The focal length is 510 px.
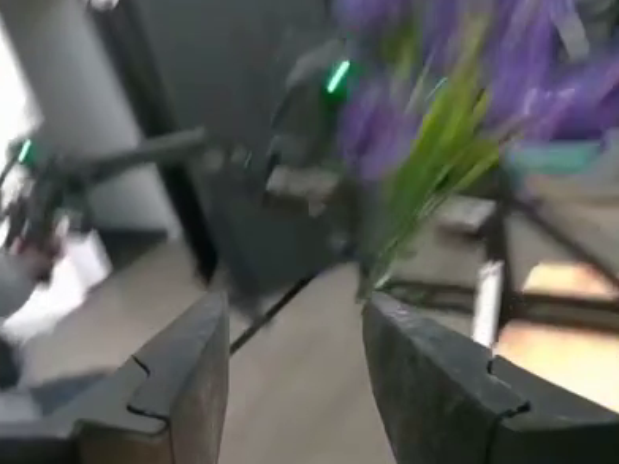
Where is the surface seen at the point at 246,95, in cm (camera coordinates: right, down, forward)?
(-31.2, -66.3, 246.3)

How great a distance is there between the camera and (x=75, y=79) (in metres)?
3.318

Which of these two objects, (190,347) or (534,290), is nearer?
(190,347)

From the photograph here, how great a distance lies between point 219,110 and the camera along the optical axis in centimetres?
241.1

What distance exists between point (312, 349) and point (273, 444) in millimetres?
564

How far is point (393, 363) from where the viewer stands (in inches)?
3.52

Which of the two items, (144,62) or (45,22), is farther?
(45,22)

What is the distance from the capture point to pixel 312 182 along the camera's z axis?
41.7cm

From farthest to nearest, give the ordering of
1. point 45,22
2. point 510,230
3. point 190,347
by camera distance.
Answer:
point 45,22 > point 510,230 > point 190,347

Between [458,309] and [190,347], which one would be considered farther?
[458,309]

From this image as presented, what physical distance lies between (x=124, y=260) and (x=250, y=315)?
5.427 ft

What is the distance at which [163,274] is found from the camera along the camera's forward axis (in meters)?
3.517

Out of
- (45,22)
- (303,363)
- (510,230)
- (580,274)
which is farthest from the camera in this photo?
(45,22)

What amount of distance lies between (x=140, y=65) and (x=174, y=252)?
1.615 metres

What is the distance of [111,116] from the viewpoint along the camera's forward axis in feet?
10.921

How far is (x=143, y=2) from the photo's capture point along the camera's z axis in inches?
83.52

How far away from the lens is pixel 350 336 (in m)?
2.404

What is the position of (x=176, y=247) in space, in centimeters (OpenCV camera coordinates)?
(-104.2, 12.3, 392.0)

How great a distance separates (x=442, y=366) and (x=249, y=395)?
224.2cm

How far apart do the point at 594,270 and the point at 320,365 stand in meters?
1.635

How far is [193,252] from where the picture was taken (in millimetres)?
2973

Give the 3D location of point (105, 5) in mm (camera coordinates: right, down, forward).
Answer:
(-1089, -1209, 2596)

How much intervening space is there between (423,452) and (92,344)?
123.54 inches
